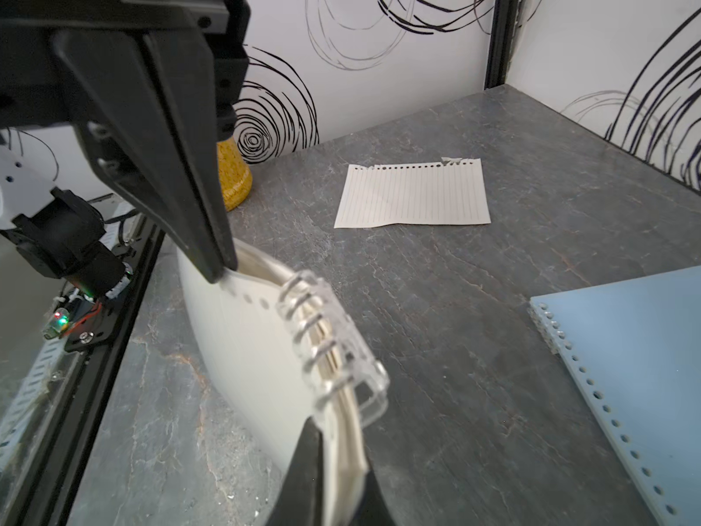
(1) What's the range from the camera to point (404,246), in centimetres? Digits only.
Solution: 38.8
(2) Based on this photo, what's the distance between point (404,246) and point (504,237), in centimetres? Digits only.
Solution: 11.8
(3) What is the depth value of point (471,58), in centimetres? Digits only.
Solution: 63.3
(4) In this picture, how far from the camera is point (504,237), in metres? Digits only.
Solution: 0.368
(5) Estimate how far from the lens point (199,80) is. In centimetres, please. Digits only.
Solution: 9.9
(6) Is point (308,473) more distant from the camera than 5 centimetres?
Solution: Yes.
